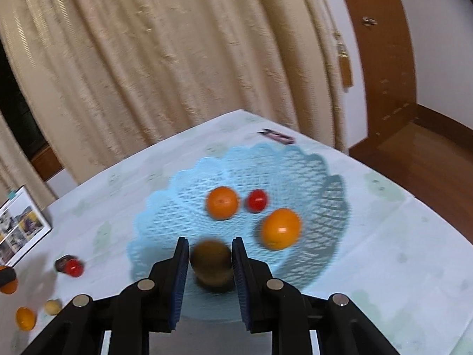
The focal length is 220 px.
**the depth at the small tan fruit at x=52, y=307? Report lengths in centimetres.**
21.3 centimetres

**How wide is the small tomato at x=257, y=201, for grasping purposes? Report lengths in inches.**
1.0 inches

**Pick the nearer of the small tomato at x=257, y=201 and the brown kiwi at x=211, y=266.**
the brown kiwi

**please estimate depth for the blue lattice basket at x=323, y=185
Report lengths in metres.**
0.190 metres

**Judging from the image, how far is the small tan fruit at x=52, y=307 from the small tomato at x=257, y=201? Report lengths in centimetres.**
31.7 centimetres

